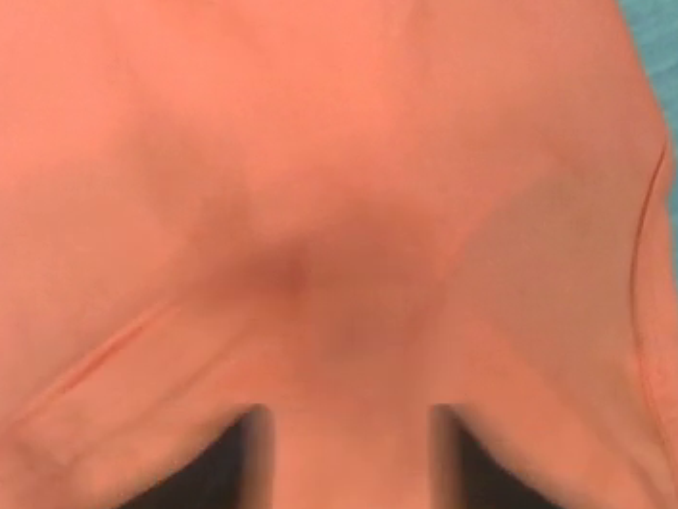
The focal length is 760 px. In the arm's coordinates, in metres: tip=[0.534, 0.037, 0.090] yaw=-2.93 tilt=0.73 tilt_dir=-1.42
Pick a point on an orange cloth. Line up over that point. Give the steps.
Orange cloth: pixel (145, 146)
Going straight down, the gripper lands at: (343, 355)
Offset right in the picture: about -0.053 m
Offset up in the picture: about 0.059 m
Picture right, in the arm's axes = (cos(yaw), sin(yaw)) = (cos(-2.93), sin(-2.93)) = (-0.978, -0.210)
Picture up, in the arm's axes = (-sin(yaw), cos(yaw)) = (0.210, -0.978)
Move = offset right * picture right + offset up * picture up = -0.053 * (-0.978, -0.210) + 0.059 * (0.210, -0.978) = (0.064, -0.047) m
New position = tip + move = (0.534, 0.037) + (0.064, -0.047) = (0.598, -0.010) m
Distance to move = sqrt(0.064^2 + (-0.047)^2) = 0.079 m
Already lined up (within 0.02 m)? 0.079 >= 0.02, so no
